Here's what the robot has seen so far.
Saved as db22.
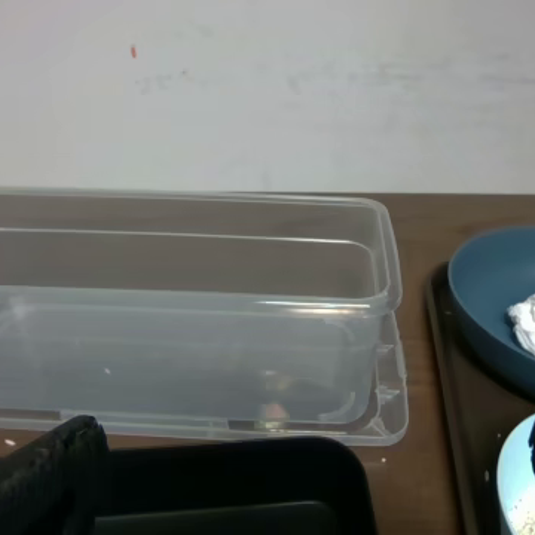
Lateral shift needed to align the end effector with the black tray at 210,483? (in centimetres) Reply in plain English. It's 5.5 cm to the left.
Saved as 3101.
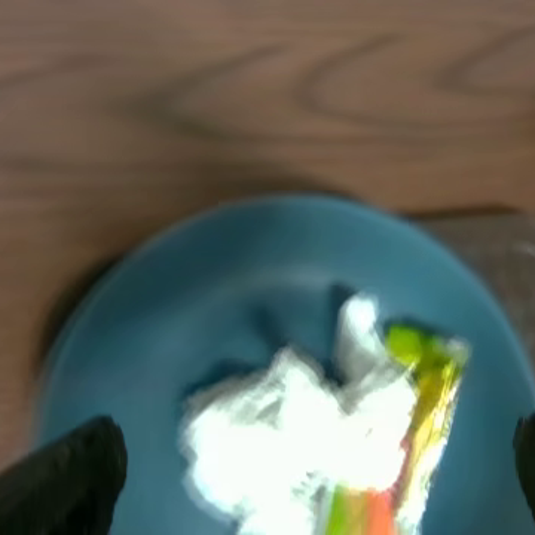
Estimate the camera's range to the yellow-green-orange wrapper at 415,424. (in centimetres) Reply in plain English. It's roughly 21.6 cm from the lens.
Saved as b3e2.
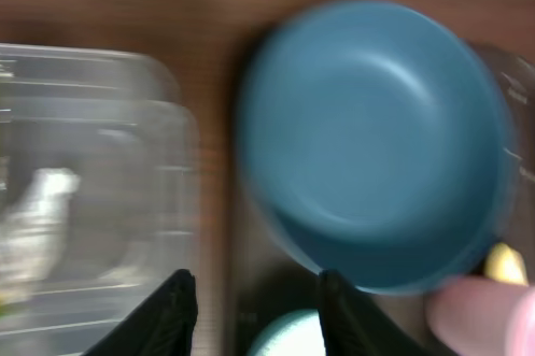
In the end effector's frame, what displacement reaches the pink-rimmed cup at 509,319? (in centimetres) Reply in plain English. 15.6 cm to the right, 10.4 cm down and 7.6 cm forward to reach the pink-rimmed cup at 509,319.
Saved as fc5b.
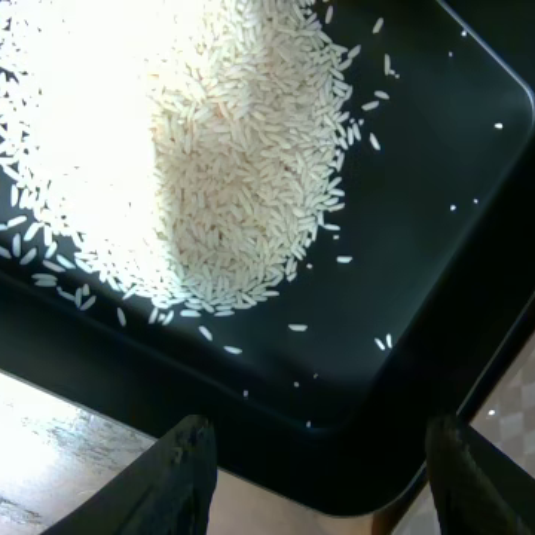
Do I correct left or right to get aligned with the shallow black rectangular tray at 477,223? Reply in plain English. Right, no doubt.
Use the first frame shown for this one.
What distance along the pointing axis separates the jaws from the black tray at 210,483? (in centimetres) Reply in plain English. 10.5 cm or so.
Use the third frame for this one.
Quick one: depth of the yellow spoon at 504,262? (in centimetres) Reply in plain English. Depth: 29.2 cm.
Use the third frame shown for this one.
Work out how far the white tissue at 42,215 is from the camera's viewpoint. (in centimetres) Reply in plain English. About 20.3 cm.
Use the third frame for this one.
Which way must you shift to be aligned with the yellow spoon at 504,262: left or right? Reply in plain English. Right, no doubt.
